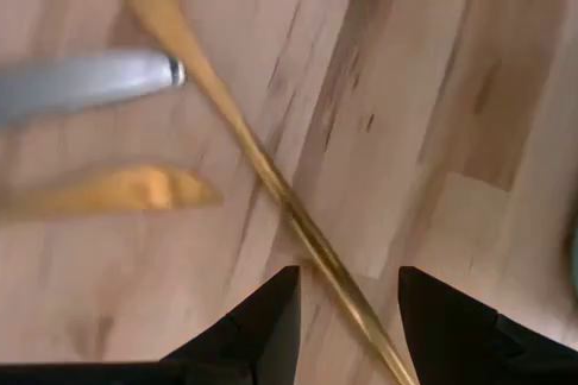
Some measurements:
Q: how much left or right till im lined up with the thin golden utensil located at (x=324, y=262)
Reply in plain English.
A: About 0.009 metres left, I think.
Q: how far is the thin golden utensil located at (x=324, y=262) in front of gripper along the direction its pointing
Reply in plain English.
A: 0.035 metres from the fingertips.
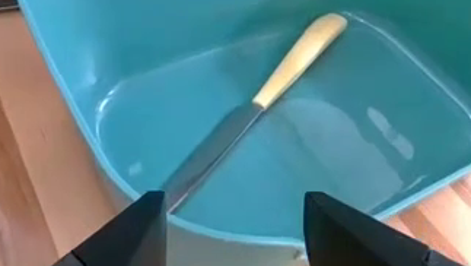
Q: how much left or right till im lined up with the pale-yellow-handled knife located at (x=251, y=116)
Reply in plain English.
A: About 0.023 metres right, I think.
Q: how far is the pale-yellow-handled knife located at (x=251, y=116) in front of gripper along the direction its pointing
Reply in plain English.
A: 0.183 metres from the fingertips.
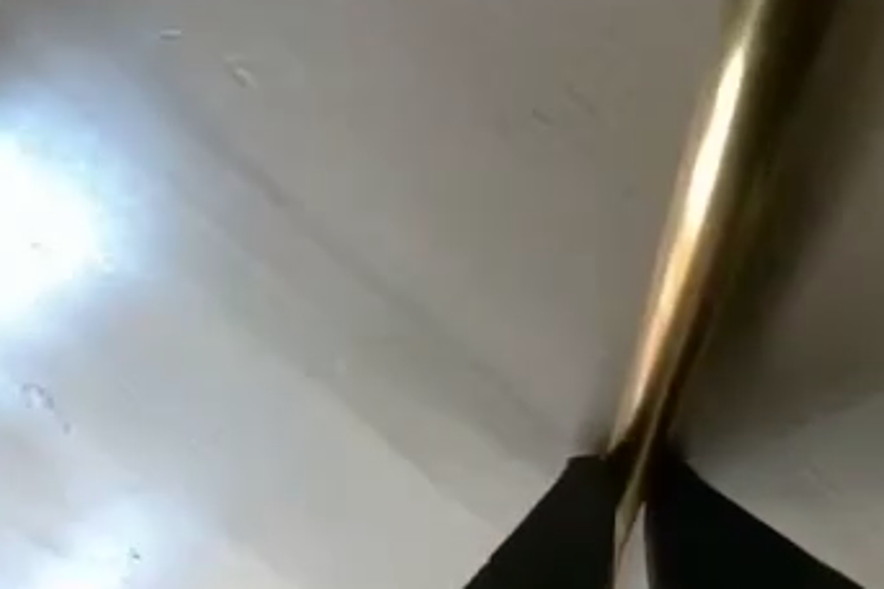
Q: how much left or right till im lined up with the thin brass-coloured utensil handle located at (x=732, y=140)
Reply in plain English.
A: About 0.004 metres right, I think.
